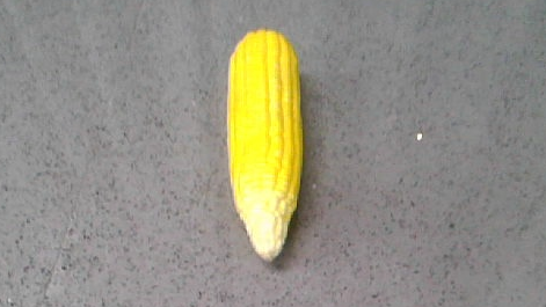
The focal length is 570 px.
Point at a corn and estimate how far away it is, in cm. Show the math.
Pixel: (266, 139)
Edge pixels: (228, 145), (301, 145)
Span in pixels = 301 - 228 = 73 px
Physical span ~ 4.5 cm
Depth = focal length * physical span / span in pixels = 570 * 4.5 / 73 = 35.1 cm
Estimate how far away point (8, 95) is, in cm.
43.8
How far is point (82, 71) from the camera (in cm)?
45.6
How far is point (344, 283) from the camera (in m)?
0.33
